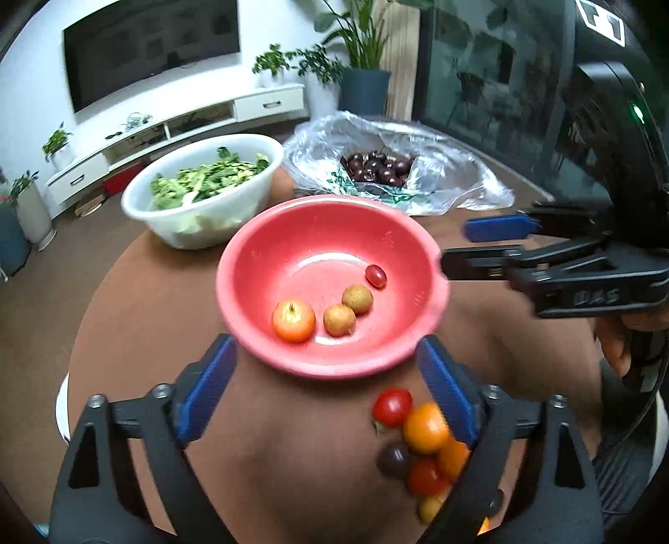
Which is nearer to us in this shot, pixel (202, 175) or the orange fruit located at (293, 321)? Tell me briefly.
I'd say the orange fruit located at (293, 321).
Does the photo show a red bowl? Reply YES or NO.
YES
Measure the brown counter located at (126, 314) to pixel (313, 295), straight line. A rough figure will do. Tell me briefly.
0.23 m
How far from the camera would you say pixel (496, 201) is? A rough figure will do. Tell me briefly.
Around 0.27 m.
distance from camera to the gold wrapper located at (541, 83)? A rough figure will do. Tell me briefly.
I don't see any gold wrapper in this image.
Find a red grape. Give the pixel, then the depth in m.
(376, 276), 0.26 m
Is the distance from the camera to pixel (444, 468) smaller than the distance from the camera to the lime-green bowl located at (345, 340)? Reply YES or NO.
I'd need a view that shows the lime-green bowl, and this one doesn't.
